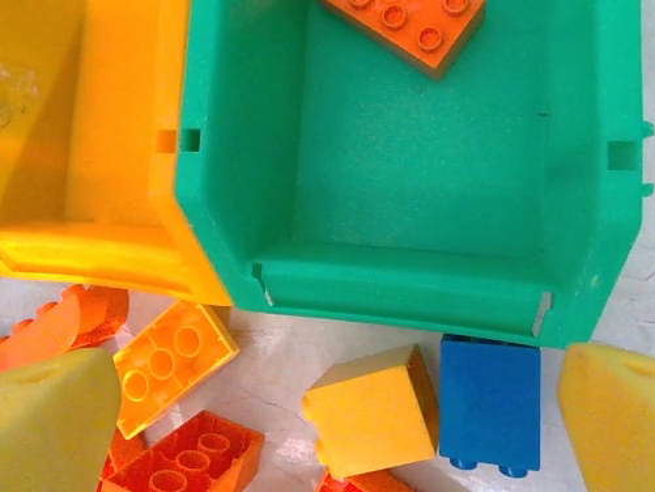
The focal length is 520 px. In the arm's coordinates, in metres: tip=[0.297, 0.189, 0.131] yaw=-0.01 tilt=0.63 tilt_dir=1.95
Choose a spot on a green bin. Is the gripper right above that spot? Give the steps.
Green bin: pixel (400, 283)
Going straight down, the gripper lands at: (400, 312)
Error right in the image ≈ 0.002 m
Error up in the image ≈ 0.010 m
Image right, in the arm's axes = (cos(yaw), sin(yaw)) = (cos(-0.01), sin(-0.01)) = (1.000, -0.010)
Image up, in the arm's axes = (-sin(yaw), cos(yaw)) = (0.010, 1.000)
Move = error right * image right + error up * image up = 0.002 * (1.000, -0.010) + 0.010 * (0.010, 1.000) = (0.002, 0.010) m
Goal = tip + move = (0.297, 0.189) + (0.002, 0.010) = (0.299, 0.199) m
Length of the move = sqrt(0.002^2 + 0.010^2) = 0.010 m
Lined up (within 0.02 m)? 0.010 < 0.02, so yes
